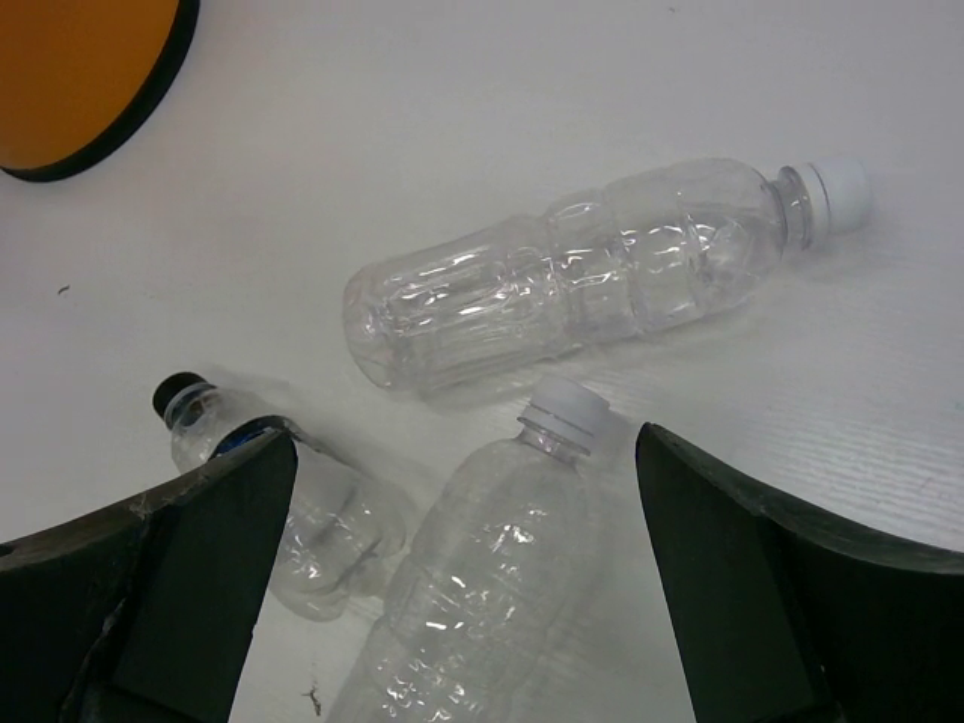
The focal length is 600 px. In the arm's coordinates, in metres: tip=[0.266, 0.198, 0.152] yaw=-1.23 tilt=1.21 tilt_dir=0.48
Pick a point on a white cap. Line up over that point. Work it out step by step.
White cap: at (564, 407)
Where the gripper would land: (550, 481)
Gap right in the image: about 0.007 m
Gap up in the image: about 0.027 m
Image right, in the arm's axes = (cos(yaw), sin(yaw)) = (cos(-1.23), sin(-1.23)) = (0.334, -0.942)
Image up, in the arm's axes = (-sin(yaw), cos(yaw)) = (0.942, 0.334)
Move = gap right * image right + gap up * image up = 0.007 * (0.334, -0.942) + 0.027 * (0.942, 0.334) = (0.028, 0.002) m
Goal = tip + move = (0.266, 0.198) + (0.028, 0.002) = (0.294, 0.200) m
Distance to move = sqrt(0.028^2 + 0.002^2) = 0.028 m
Lined up before the move (within 0.02 m)? 0.028 >= 0.02, so no
